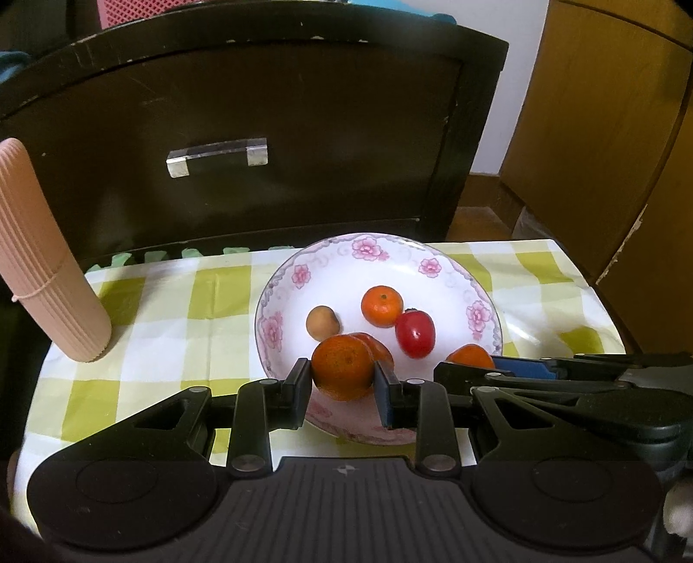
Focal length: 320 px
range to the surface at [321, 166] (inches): 11.7
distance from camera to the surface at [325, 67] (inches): 8.7
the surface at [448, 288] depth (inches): 10.6
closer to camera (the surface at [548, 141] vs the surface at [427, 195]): surface at [427, 195]
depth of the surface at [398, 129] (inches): 11.2
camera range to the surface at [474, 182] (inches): 33.0
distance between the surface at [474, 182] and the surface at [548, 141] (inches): 10.2
